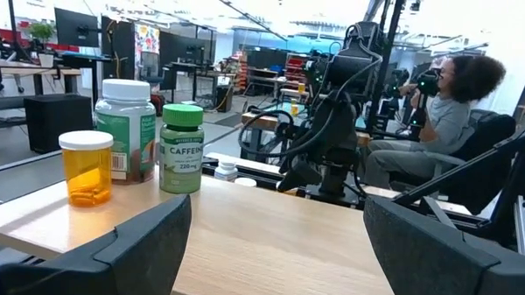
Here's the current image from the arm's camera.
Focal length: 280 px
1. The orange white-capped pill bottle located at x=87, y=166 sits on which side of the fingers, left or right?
Left
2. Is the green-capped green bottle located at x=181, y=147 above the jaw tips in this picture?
Yes
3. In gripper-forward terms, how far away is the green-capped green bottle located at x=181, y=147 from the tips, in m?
0.200 m
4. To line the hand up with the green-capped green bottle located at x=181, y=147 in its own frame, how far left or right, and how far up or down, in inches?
Left: 3.7 in and down: 1.5 in
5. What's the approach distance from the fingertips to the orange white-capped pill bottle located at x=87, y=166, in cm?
15.1 cm
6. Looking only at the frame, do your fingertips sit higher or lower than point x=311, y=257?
Higher
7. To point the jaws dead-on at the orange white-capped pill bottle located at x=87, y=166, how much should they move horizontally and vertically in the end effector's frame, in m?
Left: 0.173 m and down: 0.042 m
